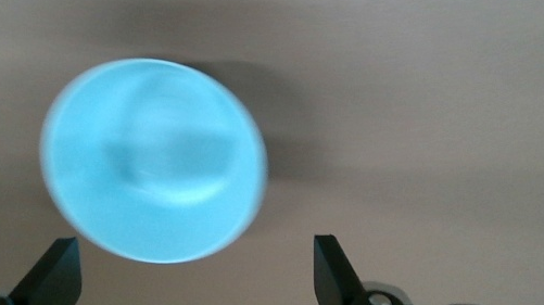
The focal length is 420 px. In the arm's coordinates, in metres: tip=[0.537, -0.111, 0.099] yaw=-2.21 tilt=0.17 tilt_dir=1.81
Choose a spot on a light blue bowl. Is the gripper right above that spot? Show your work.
Light blue bowl: at (153, 153)
Going straight down, the gripper lands at: (225, 151)
Gap right in the image ≈ -0.047 m
Gap up in the image ≈ -0.004 m
Image right, in the arm's axes = (cos(yaw), sin(yaw)) = (cos(-2.21), sin(-2.21)) = (-0.597, -0.803)
Image up, in the arm's axes = (-sin(yaw), cos(yaw)) = (0.803, -0.597)
Move = gap right * image right + gap up * image up = -0.047 * (-0.597, -0.803) + (-0.004) * (0.803, -0.597) = (0.025, 0.040) m
Target = tip + move = (0.537, -0.111) + (0.025, 0.040) = (0.562, -0.071) m
Length of the move = sqrt(0.025^2 + 0.040^2) = 0.047 m
Lined up (within 0.02 m)? 0.047 >= 0.02, so no
